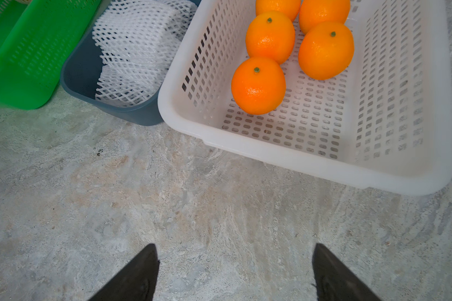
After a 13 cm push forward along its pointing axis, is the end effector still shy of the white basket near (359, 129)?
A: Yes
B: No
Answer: A: Yes
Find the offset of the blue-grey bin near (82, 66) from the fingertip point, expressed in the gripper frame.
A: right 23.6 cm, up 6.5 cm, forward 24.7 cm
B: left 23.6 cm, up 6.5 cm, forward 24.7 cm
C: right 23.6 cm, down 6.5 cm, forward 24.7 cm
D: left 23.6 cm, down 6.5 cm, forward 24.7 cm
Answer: B: left 23.6 cm, up 6.5 cm, forward 24.7 cm
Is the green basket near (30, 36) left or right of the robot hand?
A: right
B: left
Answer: B: left
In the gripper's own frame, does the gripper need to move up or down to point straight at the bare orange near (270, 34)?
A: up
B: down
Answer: A: up
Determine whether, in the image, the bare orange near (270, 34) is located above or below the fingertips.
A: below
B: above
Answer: B: above
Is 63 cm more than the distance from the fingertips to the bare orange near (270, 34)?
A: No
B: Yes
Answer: B: Yes
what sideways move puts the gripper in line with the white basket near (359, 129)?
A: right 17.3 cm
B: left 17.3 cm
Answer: A: right 17.3 cm
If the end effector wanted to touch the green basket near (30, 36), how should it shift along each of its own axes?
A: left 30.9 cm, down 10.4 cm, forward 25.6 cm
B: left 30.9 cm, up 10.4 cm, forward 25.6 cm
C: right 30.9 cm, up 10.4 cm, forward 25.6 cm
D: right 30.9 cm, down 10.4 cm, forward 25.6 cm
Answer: B: left 30.9 cm, up 10.4 cm, forward 25.6 cm
